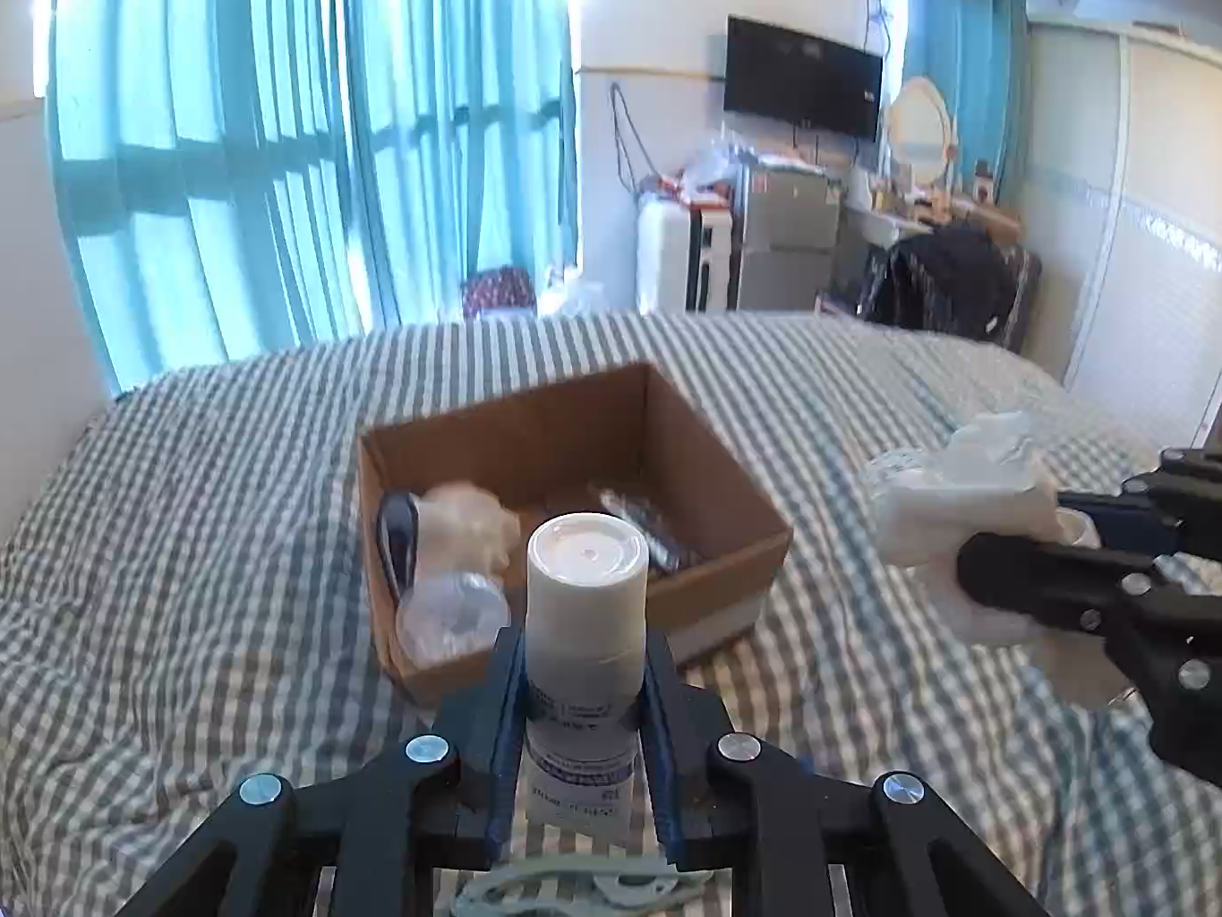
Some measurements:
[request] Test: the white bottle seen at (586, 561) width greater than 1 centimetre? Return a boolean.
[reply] true
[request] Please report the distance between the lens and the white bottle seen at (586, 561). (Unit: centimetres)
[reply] Its depth is about 8.6 centimetres.
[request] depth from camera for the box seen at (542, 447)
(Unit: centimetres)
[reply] 41.0 centimetres, roughly.
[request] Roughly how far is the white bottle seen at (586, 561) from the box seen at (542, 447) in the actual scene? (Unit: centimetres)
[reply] Around 33.0 centimetres.
